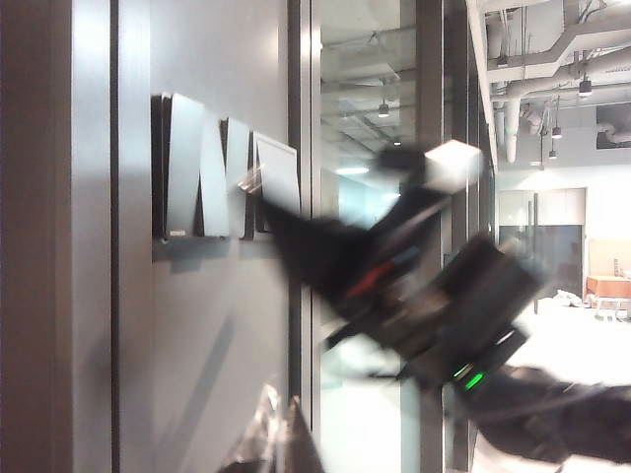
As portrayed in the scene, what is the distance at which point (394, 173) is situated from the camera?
12.05 inches

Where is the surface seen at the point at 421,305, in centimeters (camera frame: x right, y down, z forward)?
(6.1, 4.3, 28.2)

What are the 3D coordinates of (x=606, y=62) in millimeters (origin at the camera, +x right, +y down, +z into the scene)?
(1720, -1066, 2726)

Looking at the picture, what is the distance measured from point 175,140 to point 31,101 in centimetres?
7.4

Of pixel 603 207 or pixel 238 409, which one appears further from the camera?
pixel 603 207

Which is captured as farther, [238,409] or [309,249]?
[238,409]

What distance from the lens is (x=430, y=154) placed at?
0.926 ft

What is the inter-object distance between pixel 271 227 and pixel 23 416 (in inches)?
5.79

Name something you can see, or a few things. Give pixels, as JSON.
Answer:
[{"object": "glass partition", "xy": [360, 197]}]

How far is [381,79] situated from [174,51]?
2.80 metres

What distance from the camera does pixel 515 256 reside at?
306 mm

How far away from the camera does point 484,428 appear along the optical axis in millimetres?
296

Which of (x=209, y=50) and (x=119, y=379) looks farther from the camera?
(x=209, y=50)

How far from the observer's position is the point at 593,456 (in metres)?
0.29

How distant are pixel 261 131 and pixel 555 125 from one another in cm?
401.0

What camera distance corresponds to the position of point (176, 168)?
258 millimetres

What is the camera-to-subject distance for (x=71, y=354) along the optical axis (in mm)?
200

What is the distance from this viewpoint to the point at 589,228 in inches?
146.23
